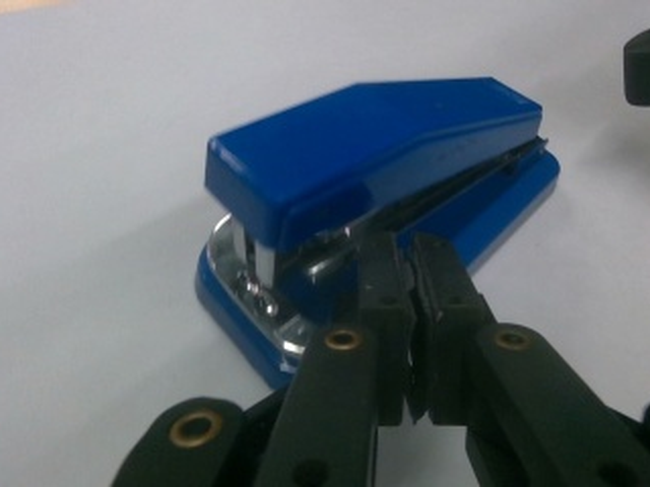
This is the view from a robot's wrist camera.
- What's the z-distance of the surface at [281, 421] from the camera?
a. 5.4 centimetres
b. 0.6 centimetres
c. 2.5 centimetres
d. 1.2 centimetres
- a
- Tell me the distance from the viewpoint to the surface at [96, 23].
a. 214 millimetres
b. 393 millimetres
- a
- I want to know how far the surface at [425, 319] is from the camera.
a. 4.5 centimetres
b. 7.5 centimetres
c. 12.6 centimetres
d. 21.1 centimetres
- b
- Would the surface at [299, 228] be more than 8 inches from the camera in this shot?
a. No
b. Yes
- a
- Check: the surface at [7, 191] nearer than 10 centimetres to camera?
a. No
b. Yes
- a
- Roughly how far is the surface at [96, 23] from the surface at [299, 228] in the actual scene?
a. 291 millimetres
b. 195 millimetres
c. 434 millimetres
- b
